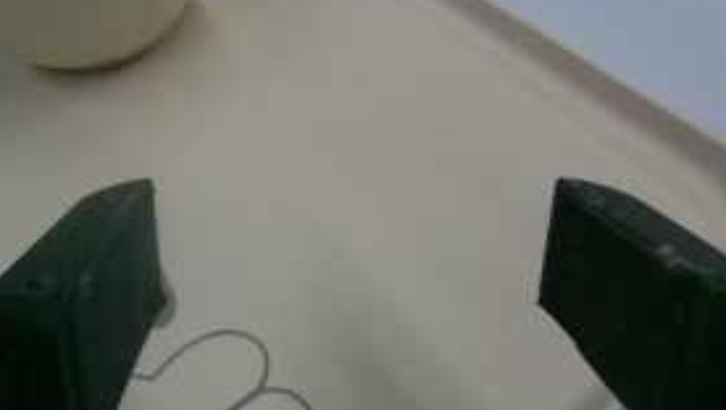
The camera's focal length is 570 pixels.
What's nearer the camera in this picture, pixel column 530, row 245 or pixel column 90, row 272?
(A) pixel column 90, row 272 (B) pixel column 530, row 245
A
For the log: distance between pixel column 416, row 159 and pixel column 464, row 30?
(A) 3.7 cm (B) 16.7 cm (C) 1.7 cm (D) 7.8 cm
D
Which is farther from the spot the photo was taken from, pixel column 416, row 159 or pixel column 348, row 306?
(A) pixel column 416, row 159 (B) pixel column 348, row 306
A
